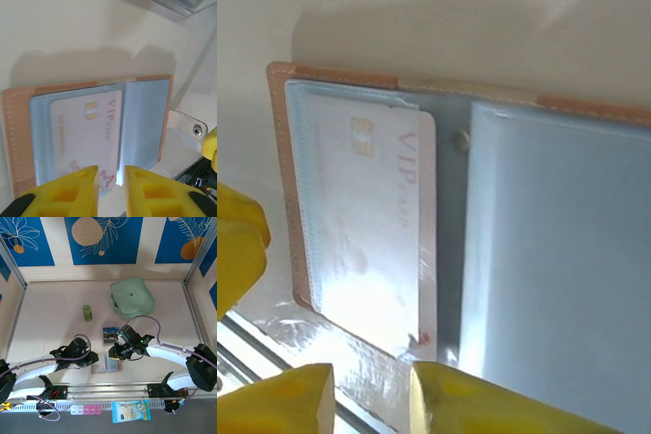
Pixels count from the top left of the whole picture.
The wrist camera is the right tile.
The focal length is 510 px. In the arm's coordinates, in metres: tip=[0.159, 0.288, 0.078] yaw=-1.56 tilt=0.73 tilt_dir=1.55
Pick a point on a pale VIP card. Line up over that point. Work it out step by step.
Pale VIP card: pixel (375, 219)
Spot straight below the gripper: (517, 269)
Error right in the image ≈ -0.049 m
Error up in the image ≈ -0.001 m
Image right, in the arm's axes = (cos(yaw), sin(yaw)) = (cos(-1.56), sin(-1.56)) = (0.011, -1.000)
Image up, in the arm's axes = (-sin(yaw), cos(yaw)) = (1.000, 0.011)
Move = error right · image right + error up · image up = -0.049 · (0.011, -1.000) + (-0.001) · (1.000, 0.011) = (-0.002, 0.049) m
Target = tip + move = (0.159, 0.288) + (-0.002, 0.049) = (0.157, 0.337) m
Length of the move = √((-0.002)² + 0.049²) = 0.049 m
Lined up before moving (within 0.02 m)? 0.049 ≥ 0.02, so no
